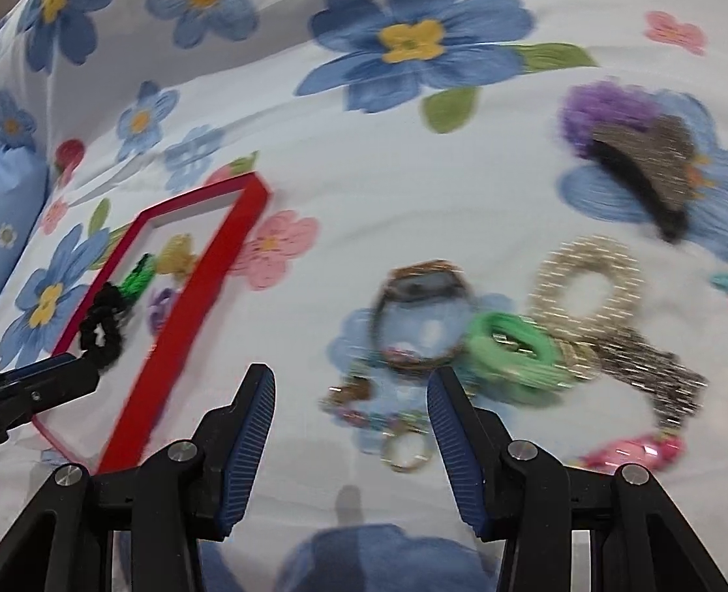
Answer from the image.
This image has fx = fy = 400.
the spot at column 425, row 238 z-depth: 248 mm
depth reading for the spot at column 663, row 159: 174 mm
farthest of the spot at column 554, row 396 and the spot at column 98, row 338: The spot at column 98, row 338
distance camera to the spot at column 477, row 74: 332 mm
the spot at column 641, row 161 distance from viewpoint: 184 mm
